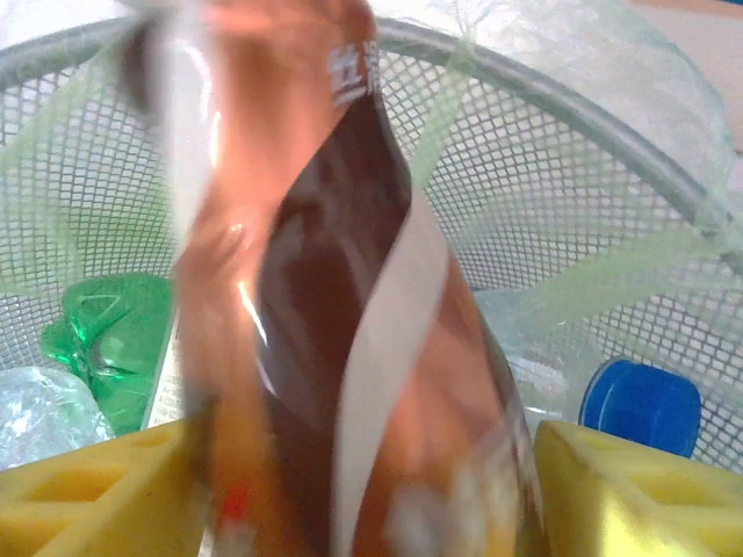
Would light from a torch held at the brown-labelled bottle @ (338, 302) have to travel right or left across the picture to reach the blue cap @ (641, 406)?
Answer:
right
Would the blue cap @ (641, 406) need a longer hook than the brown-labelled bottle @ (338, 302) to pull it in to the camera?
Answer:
yes
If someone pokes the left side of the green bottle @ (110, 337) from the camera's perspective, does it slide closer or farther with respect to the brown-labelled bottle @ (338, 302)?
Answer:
closer
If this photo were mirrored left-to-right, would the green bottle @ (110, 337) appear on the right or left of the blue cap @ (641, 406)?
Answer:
right
